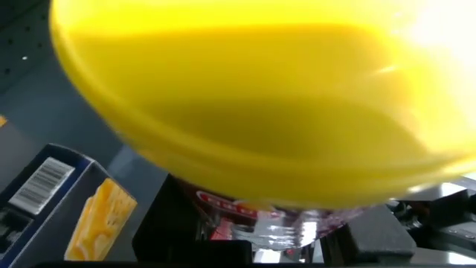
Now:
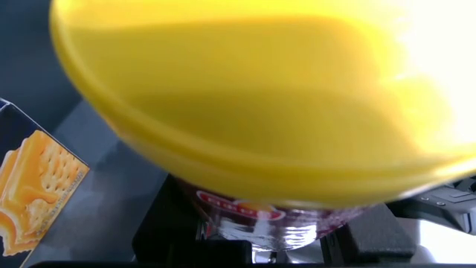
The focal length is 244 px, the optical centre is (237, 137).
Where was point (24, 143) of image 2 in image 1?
[98, 190]
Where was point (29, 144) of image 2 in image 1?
[100, 190]
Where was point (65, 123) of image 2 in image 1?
[115, 162]
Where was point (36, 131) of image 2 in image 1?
[106, 179]
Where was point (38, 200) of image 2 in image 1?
[101, 235]
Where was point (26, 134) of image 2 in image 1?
[99, 182]
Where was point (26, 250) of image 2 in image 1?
out of view
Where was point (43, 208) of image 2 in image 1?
[103, 241]
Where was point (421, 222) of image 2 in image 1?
[450, 254]
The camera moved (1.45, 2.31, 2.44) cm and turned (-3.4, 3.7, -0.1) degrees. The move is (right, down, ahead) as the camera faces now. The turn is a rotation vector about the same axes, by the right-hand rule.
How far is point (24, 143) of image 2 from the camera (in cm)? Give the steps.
In image 1: (98, 190)
Lens distortion: small
With the camera's turn undone = (98, 190) rotated by (3.4, -3.7, 0.1) degrees = (78, 177)
Disparity in x = 78 - 24 = 54 px
Pixels from centre = 78 - 237 = -159 px
Depth = (focal length · move right - pixels from centre · move ahead) / disparity = (244 · 1.45 - (-159) · 2.44) / 54 = (353.8 - (-387.96)) / 54 = 741.76 / 54 = 13.7 cm
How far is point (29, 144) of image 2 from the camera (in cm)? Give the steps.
In image 1: (100, 190)
Lens distortion: small
With the camera's turn undone = (100, 190) rotated by (3.4, -3.7, 0.1) degrees = (80, 177)
Disparity in x = 80 - 29 = 51 px
Pixels from centre = 80 - 237 = -157 px
Depth = (focal length · move right - pixels from centre · move ahead) / disparity = (244 · 1.45 - (-157) · 2.44) / 51 = (353.8 - (-383.08)) / 51 = 736.88 / 51 = 14.4 cm
